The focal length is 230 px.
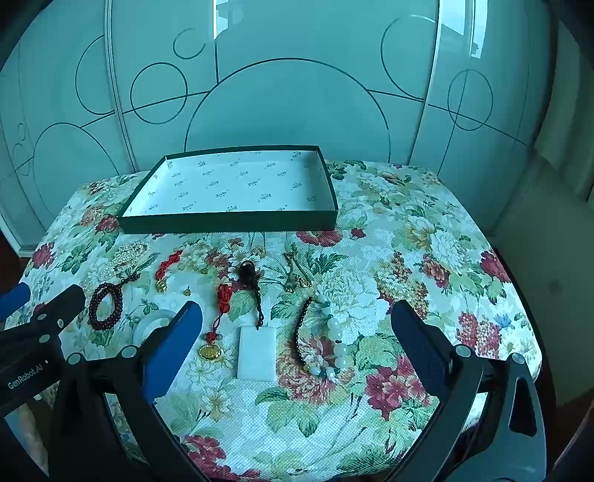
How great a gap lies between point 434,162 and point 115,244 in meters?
0.788

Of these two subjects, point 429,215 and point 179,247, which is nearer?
point 179,247

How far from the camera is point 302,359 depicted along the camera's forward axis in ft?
0.622

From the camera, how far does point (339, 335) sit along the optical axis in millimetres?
200

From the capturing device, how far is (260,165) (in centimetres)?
43.7

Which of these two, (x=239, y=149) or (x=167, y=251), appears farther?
(x=239, y=149)

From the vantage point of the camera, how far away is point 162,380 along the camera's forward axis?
0.063m

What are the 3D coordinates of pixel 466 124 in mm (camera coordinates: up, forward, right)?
(339, 470, 497)

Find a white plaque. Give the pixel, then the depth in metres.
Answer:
(257, 352), 0.192 metres

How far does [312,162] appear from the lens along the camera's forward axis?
0.446m

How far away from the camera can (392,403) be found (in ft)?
0.518

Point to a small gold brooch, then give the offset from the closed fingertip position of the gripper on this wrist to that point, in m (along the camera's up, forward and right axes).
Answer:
[297,276], offset (-0.006, 0.129, -0.001)

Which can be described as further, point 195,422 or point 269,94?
point 269,94

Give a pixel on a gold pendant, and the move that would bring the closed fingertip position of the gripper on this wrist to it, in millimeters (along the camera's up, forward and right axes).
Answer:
(215, 326), offset (-51, 77, -82)

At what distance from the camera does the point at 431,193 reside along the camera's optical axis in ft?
1.329

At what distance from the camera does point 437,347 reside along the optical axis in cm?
6.5

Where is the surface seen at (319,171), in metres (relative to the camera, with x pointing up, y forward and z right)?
(0.127, 0.413, 0.041)

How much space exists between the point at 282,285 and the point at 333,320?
0.070 metres

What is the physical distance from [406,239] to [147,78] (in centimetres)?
59.8

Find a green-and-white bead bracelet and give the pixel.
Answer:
(330, 337)

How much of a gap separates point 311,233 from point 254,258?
8.5cm
